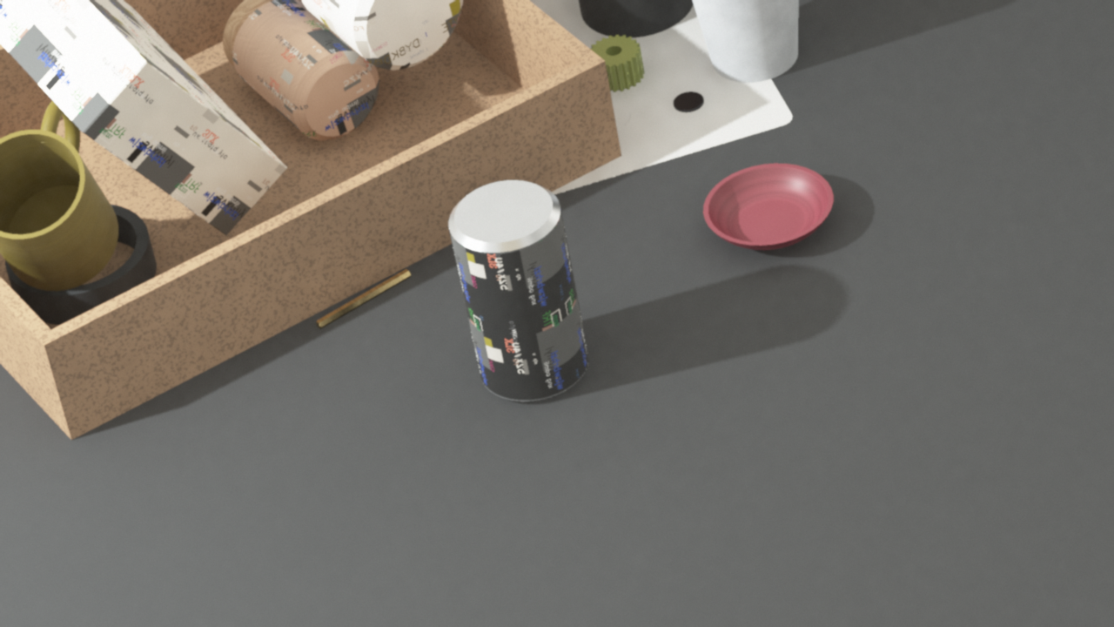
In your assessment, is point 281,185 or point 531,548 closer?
point 531,548

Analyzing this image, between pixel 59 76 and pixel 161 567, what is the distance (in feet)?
1.025

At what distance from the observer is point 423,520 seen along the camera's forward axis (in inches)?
101.30

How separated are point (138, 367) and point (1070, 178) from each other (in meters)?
0.580

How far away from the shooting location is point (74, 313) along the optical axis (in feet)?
9.027

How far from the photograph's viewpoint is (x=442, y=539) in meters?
2.558

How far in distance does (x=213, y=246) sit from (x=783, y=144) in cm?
36.4

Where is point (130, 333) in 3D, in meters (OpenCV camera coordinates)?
(-0.255, 0.012, 2.661)

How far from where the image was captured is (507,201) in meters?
2.592

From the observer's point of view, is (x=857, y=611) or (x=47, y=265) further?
(x=47, y=265)

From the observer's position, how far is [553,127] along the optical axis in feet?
9.082

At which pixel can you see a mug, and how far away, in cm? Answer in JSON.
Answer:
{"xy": [52, 208], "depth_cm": 276.6}

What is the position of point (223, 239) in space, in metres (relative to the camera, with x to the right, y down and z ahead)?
(-0.210, -0.046, 2.801)

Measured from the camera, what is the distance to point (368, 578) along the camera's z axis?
8.338ft

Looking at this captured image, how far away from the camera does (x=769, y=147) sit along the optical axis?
9.172 ft

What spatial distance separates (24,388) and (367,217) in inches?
9.23

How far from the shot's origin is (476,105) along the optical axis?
2.871 meters
